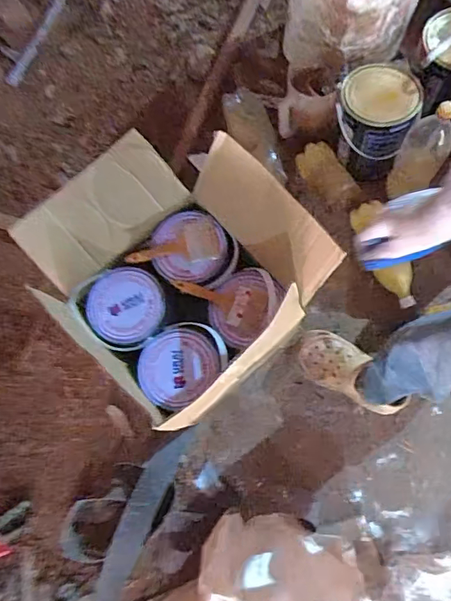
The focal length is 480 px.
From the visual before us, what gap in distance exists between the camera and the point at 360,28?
1044 mm

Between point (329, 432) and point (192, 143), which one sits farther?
point (192, 143)

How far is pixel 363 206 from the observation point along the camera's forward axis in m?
1.12

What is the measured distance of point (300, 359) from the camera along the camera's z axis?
1.08 meters

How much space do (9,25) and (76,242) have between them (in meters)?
0.88

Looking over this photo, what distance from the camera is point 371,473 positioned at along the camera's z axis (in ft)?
3.50

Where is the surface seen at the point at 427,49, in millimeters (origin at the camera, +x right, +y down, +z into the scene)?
(454, -565, 1076)

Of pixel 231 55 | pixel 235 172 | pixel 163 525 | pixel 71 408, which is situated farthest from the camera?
pixel 231 55

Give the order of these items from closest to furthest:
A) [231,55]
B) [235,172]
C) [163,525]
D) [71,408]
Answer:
1. [235,172]
2. [163,525]
3. [71,408]
4. [231,55]

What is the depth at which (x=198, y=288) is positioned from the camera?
3.177ft

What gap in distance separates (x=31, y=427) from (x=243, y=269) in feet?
2.14

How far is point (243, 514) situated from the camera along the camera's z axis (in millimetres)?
1010

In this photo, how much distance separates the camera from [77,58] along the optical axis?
4.447 feet

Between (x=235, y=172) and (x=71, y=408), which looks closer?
(x=235, y=172)

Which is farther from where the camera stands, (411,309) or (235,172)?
(411,309)

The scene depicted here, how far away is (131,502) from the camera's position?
1.02 metres

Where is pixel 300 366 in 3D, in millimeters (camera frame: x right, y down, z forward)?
(172, 153, 1104)

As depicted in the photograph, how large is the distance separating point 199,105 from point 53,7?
50.7 cm

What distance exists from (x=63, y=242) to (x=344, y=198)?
0.66 meters

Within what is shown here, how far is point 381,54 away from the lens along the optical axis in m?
1.15

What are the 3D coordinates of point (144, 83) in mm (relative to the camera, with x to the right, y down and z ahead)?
(-224, -600, 1323)

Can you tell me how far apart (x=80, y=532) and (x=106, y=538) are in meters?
0.06

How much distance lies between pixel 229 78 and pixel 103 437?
3.322 feet
